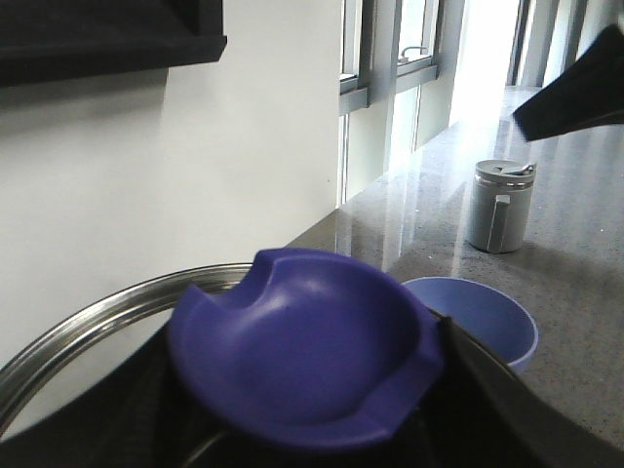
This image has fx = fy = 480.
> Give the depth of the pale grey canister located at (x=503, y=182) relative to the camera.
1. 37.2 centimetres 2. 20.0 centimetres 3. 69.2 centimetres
3
